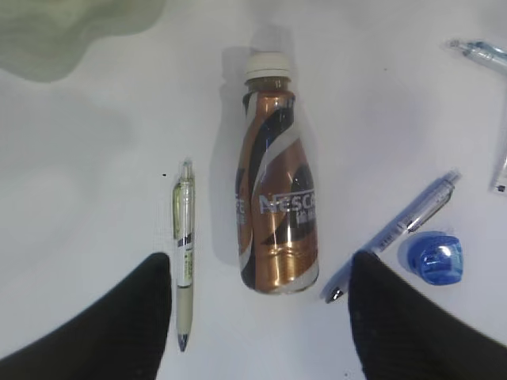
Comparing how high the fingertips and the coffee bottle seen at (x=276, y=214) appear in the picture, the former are lower.
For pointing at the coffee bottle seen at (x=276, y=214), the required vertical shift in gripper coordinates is down.
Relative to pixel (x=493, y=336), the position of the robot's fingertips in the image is higher.
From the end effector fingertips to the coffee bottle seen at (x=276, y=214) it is 13.4cm.
